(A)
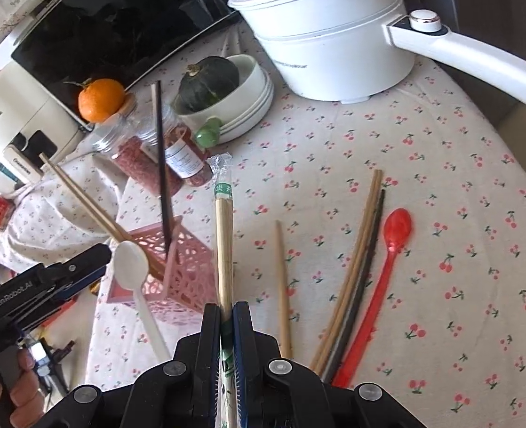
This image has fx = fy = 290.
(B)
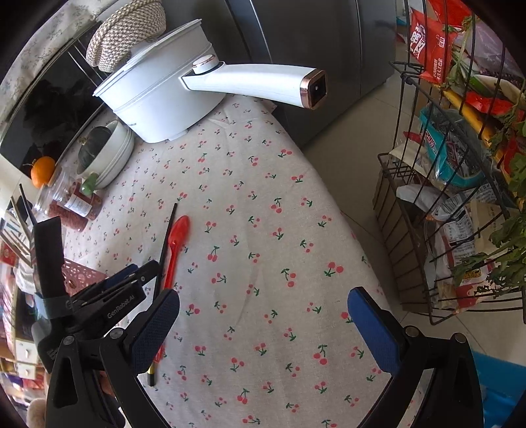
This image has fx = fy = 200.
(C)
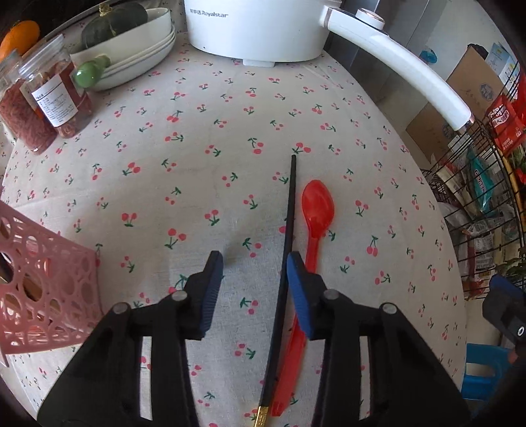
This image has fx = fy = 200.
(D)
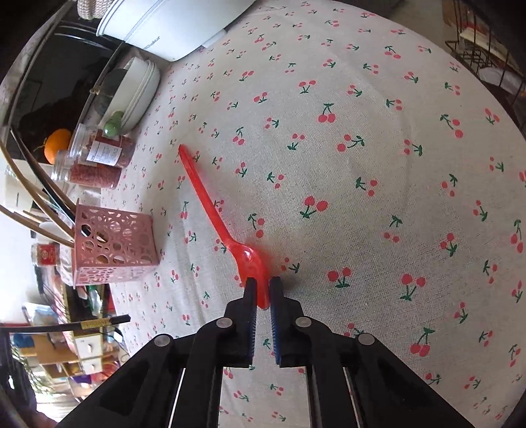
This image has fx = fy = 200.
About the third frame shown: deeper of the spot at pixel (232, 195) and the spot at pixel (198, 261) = The spot at pixel (232, 195)
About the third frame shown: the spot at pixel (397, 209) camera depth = 15.9 cm
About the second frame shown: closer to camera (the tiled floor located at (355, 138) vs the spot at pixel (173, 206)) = The spot at pixel (173, 206)
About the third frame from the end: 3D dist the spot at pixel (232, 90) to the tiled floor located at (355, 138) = 52.5 cm
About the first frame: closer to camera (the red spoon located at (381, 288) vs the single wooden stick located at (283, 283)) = The red spoon
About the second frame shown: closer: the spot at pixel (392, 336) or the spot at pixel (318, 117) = The spot at pixel (392, 336)
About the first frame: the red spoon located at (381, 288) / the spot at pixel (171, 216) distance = 18.7 cm
